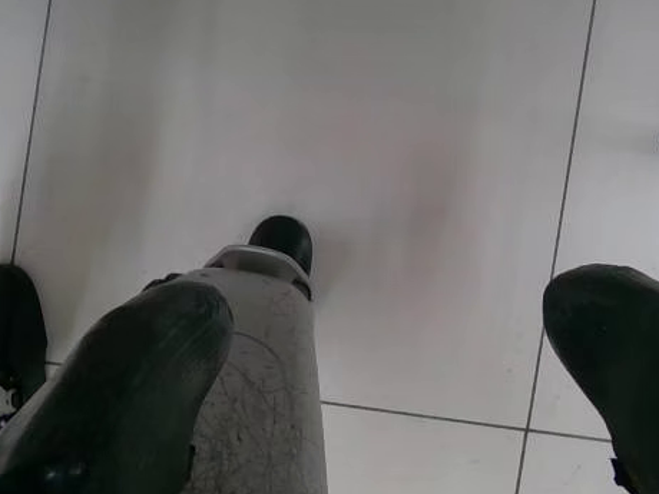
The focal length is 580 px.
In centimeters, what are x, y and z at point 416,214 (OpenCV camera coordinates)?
(9.2, -3.5, 61.4)

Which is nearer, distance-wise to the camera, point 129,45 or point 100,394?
point 100,394

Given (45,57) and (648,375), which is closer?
(648,375)

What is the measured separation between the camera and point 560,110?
61.0 centimetres

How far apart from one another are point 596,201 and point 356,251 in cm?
26.3

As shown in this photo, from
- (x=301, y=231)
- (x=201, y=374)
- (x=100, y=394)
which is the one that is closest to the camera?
(x=100, y=394)

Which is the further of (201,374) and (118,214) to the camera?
(118,214)

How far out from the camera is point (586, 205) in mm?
609

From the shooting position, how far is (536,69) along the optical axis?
1.989 ft

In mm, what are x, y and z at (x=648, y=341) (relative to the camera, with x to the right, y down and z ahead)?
(42, 12, 75)

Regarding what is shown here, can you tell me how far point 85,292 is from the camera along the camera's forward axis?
0.619m

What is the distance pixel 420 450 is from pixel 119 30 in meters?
0.551

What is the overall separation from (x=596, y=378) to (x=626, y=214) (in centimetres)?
59.1

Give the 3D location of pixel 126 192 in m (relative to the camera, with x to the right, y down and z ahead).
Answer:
(-0.212, -0.057, 0.607)

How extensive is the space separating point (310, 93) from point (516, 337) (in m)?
0.343

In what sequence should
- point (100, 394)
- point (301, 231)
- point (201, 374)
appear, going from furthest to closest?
point (301, 231)
point (201, 374)
point (100, 394)

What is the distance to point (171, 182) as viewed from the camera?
608mm

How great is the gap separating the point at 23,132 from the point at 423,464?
0.554 m

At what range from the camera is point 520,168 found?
24.13 inches

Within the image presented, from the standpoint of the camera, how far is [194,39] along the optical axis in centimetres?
60.1

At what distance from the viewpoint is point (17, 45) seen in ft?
1.976

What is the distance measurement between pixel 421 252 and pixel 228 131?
0.792 feet

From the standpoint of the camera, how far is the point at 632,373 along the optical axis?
79 millimetres
